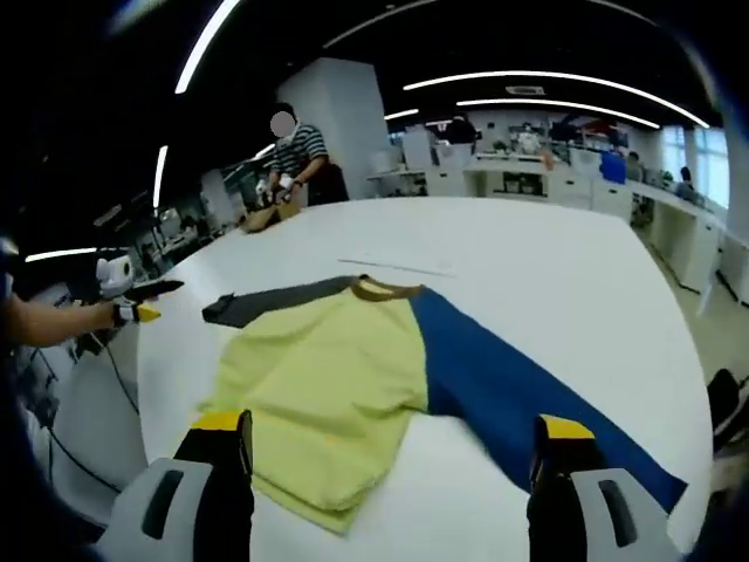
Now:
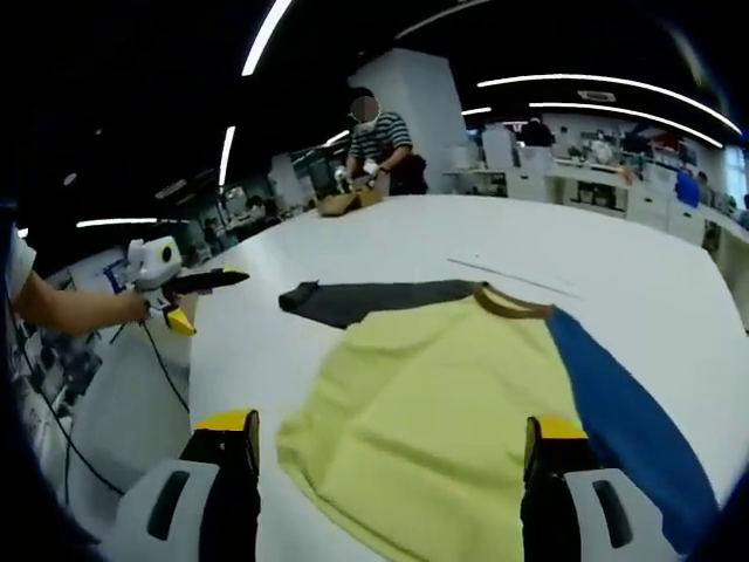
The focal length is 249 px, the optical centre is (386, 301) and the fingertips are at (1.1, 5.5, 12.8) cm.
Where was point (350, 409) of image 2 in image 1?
[244, 386]
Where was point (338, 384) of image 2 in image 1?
[235, 368]
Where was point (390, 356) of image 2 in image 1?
[276, 343]
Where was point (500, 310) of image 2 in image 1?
[369, 296]
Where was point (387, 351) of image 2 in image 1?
[274, 339]
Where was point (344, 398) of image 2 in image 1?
[239, 378]
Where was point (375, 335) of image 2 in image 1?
[266, 329]
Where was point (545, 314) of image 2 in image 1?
[411, 294]
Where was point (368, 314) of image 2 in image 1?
[263, 313]
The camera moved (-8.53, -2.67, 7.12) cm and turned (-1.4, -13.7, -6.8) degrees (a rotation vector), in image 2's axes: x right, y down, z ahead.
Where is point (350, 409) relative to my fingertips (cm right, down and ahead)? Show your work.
In image 1: (244, 386)
Lens distortion: too large to triangulate
Depth: about 23.9 cm
Right of the camera: about -3.7 cm
Down from the camera: about 11.2 cm
From the fingertips = (right, down, depth) - fingertips = (-3.7, 11.2, 23.9) - (1.1, 5.5, 12.8) = (-4.8, 5.7, 11.1) cm
Would the fingertips close on that exact spot? no
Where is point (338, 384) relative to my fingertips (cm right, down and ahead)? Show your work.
In image 1: (235, 368)
Lens distortion: too large to triangulate
Depth: about 24.5 cm
Right of the camera: about -5.0 cm
Down from the camera: about 8.6 cm
From the fingertips = (right, down, depth) - fingertips = (-5.0, 8.6, 24.5) - (1.1, 5.5, 12.8) = (-6.1, 3.1, 11.7) cm
Would the fingertips close on that exact spot? no
